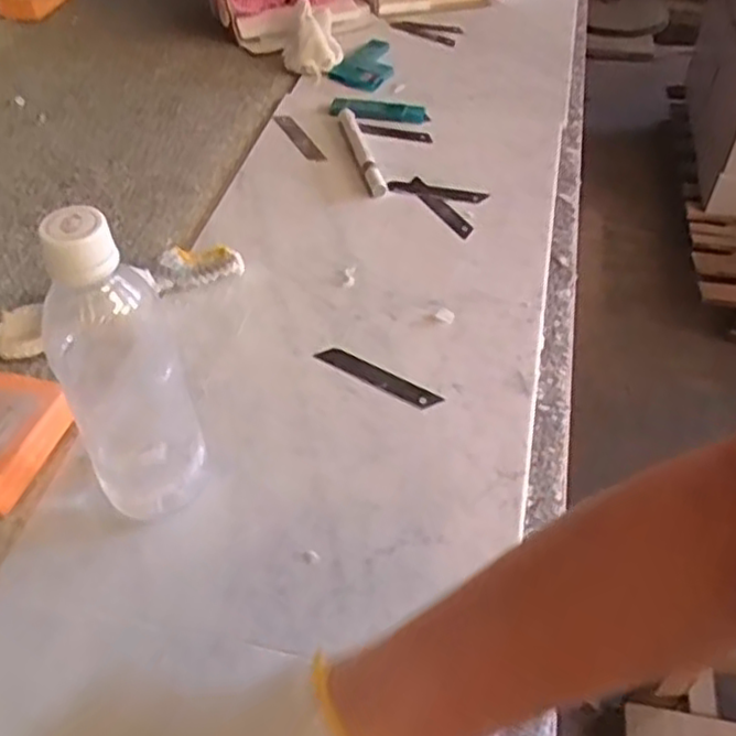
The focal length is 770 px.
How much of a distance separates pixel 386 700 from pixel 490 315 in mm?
393

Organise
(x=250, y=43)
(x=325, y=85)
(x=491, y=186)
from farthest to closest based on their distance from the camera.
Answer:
(x=250, y=43), (x=325, y=85), (x=491, y=186)

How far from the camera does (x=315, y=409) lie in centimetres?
53.6

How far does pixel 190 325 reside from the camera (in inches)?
23.33

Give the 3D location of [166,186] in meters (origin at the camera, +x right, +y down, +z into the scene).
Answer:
(-0.194, -0.175, 0.742)

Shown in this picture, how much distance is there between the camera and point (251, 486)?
0.49 m

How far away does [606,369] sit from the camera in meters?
1.67

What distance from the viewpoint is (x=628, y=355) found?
5.440ft

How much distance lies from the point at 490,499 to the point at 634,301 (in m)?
1.27

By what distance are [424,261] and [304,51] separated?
37.1 cm

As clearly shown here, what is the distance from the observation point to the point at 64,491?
49.5 cm

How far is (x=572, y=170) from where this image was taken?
76.6cm

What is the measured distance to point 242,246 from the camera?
662 mm

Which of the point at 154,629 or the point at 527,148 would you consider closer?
the point at 154,629

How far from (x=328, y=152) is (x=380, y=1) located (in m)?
0.35

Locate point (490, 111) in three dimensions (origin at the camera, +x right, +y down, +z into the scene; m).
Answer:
(0.131, -0.274, 0.824)

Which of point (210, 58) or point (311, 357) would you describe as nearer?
point (311, 357)

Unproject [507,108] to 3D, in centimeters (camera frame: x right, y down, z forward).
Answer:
(14.9, -27.8, 82.5)

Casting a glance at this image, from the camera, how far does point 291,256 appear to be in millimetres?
655

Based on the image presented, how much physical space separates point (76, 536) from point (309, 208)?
1.189ft

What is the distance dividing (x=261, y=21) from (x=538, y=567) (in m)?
0.85

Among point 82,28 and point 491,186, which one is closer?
point 491,186

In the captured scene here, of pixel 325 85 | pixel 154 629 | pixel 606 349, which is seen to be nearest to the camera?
pixel 154 629
